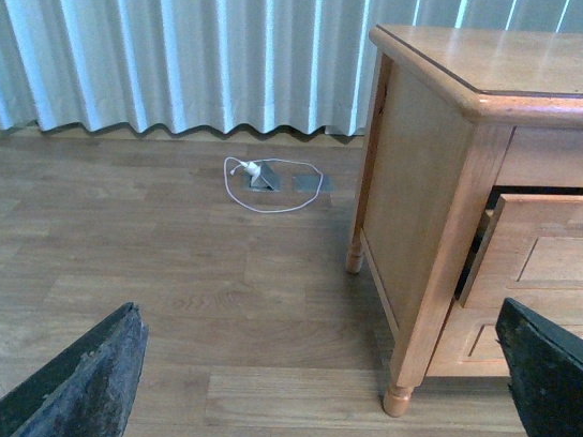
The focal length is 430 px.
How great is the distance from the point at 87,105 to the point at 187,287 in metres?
0.88

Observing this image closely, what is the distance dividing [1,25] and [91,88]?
29.8cm

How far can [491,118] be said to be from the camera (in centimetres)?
38.0

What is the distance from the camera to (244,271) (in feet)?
3.14

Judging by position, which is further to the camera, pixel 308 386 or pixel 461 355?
pixel 308 386

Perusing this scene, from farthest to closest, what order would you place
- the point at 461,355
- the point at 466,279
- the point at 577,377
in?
the point at 461,355
the point at 466,279
the point at 577,377

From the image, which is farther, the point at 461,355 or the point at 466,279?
the point at 461,355

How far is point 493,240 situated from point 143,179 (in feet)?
3.49

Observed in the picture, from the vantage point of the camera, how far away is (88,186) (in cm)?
122.4

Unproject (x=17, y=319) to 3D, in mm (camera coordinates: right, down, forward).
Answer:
(-530, 195, 792)

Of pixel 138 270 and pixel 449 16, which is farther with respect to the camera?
pixel 449 16

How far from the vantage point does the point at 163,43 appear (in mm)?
1355

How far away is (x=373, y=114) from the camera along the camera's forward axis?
0.75 m

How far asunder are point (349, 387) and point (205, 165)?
2.961ft

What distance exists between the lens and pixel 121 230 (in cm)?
105.2

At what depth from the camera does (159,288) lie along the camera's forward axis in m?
0.89

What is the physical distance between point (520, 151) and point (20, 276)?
37.53 inches

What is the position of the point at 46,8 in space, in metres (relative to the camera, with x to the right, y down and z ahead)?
(-0.750, -0.645, 1.291)

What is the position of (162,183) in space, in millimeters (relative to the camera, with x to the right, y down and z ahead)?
(-387, -104, 1267)

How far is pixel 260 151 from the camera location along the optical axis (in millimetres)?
1512

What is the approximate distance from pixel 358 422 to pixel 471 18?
4.143ft

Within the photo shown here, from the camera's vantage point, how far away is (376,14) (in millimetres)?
1379

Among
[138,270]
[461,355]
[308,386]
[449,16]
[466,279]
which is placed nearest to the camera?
[466,279]
